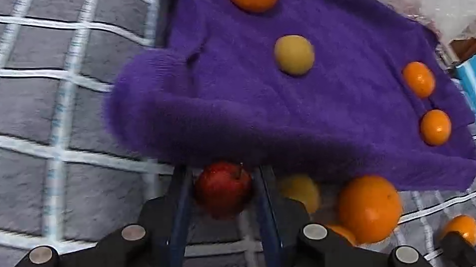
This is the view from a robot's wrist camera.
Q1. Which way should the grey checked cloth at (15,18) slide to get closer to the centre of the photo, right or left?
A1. Right.

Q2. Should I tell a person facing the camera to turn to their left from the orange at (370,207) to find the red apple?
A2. No.

